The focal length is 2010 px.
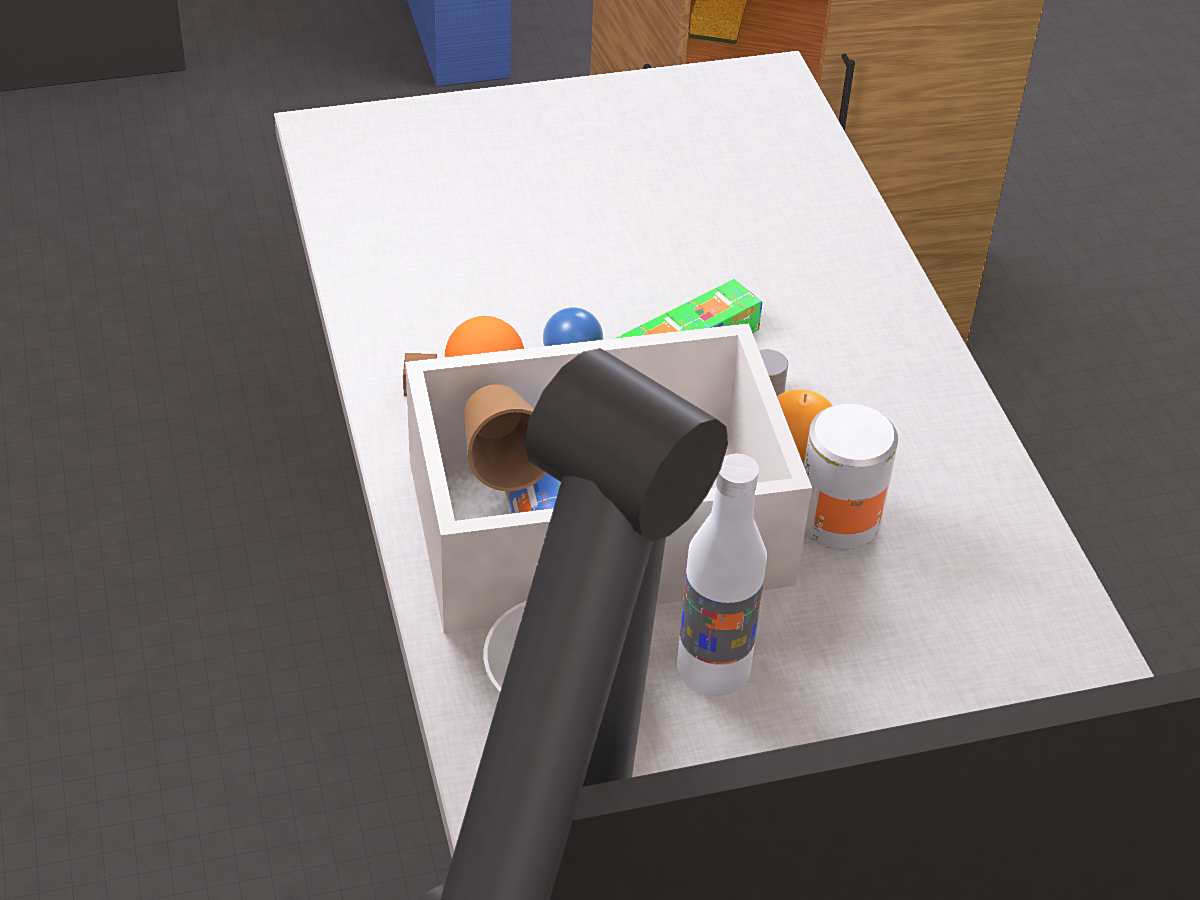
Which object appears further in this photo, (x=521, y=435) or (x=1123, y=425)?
(x=1123, y=425)

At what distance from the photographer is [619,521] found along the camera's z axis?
3.305 feet

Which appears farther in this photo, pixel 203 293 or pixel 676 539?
pixel 203 293

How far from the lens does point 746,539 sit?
4.914 ft

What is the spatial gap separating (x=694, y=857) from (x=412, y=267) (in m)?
0.957

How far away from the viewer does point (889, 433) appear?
5.478 feet

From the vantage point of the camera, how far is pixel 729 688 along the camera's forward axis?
63.17 inches

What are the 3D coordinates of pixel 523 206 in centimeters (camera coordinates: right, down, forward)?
(-7.8, -24.8, 203.9)

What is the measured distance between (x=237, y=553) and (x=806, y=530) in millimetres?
1369

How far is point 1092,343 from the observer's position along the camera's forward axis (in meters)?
3.290

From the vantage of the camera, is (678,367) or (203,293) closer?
(678,367)

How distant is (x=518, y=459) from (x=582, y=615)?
26.87 inches

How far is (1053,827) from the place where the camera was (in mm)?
1215

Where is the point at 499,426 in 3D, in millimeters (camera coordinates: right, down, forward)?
(-86, -20, 1708)

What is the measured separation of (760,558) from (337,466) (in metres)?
1.599

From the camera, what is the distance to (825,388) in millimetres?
1866

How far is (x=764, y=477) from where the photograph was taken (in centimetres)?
170.3

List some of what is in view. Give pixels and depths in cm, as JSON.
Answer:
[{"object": "cup", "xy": [499, 438], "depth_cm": 171.2}, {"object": "bottle", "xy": [723, 586], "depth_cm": 151.3}]
